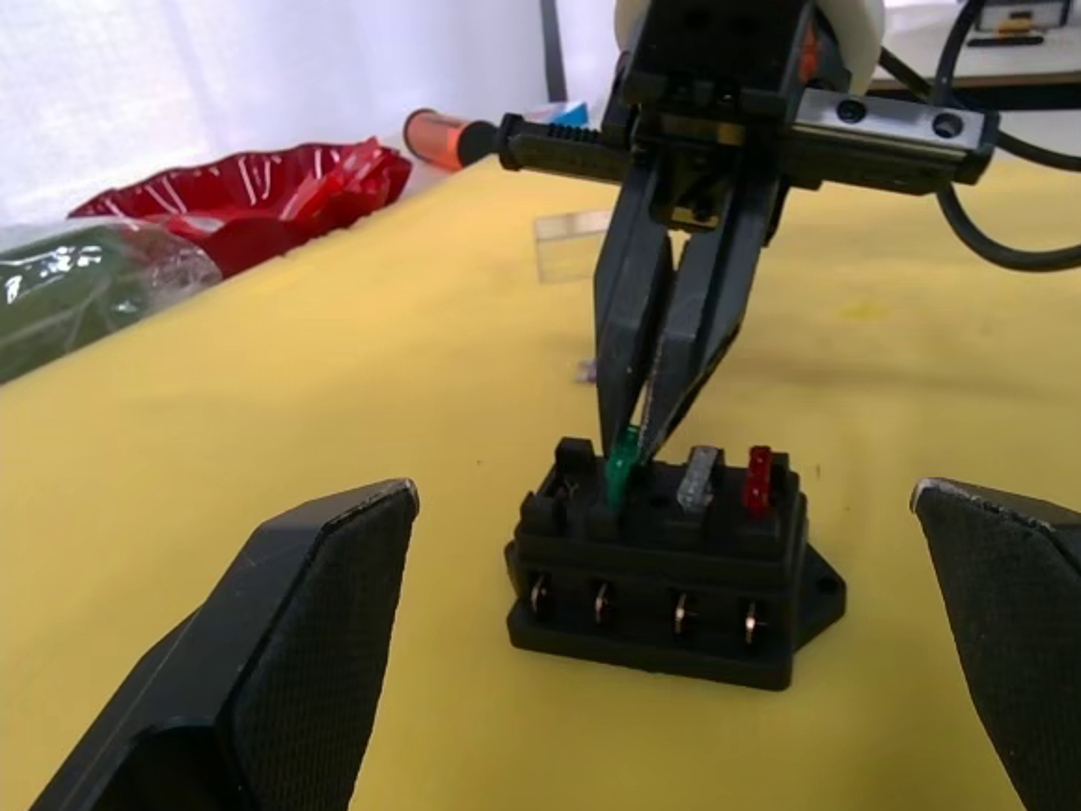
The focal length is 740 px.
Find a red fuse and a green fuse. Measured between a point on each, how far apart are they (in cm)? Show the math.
Red fuse: at (755, 498), depth ≈ 15.5 cm
Green fuse: at (623, 457), depth ≈ 16.3 cm
Offset across the image ≈ 2.9 cm
Depth offset = 16.3 - 15.5 = 0.8 cm
Distance = √(offset across the image² + depth offset²) = √(2.9² + 0.8²) = 3.0 cm
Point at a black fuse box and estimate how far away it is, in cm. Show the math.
Location: (711, 591)
Edge pixels: (518, 530), (843, 582)
Apparent span = √((843 - 518)² + (582 - 530)²) = 329 px
True span ≈ 7.4 cm
Distance = focal length × true span / apparent span = 740 × 7.4 / 329 = 16.6 cm
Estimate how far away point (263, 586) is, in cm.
6.7
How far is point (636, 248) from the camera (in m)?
0.17
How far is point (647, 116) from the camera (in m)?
0.16
